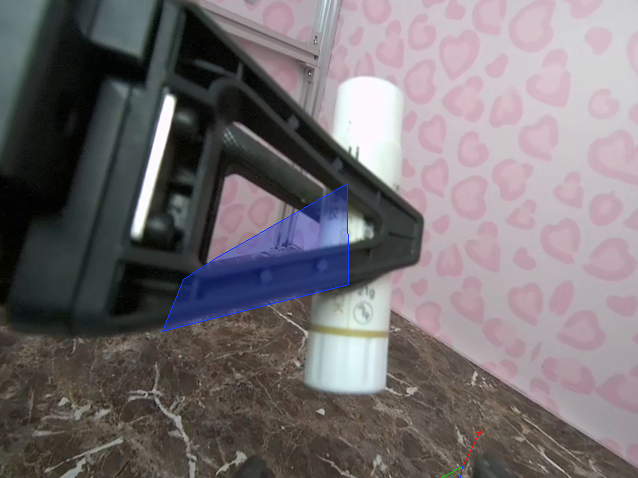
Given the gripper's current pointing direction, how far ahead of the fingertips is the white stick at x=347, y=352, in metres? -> Approx. 0.014 m.
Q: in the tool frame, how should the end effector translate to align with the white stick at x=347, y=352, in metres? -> Left: 0.005 m; up: 0.017 m.
